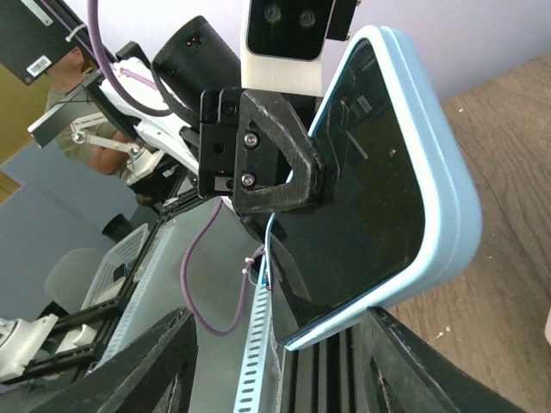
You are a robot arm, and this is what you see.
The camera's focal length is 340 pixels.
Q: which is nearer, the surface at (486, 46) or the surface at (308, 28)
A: the surface at (308, 28)
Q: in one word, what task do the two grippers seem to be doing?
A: handover
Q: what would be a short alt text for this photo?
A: robot arm gripping a blue-rimmed dark panel
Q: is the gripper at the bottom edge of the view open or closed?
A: open, fingers apart
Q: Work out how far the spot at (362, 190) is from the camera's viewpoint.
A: 0.096 m
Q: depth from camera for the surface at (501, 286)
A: 0.329 m
